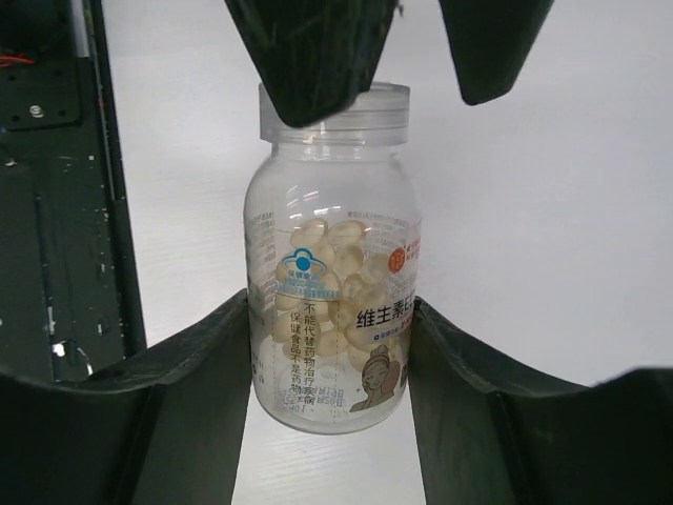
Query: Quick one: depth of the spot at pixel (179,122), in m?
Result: 0.397 meters.
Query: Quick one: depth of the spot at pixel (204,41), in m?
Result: 0.411 meters.
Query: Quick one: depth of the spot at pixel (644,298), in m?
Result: 0.421 meters.
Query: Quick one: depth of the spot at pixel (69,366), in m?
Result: 0.356 meters.
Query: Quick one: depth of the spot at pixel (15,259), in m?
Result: 0.362 meters.
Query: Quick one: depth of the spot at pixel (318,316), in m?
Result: 0.103 meters.
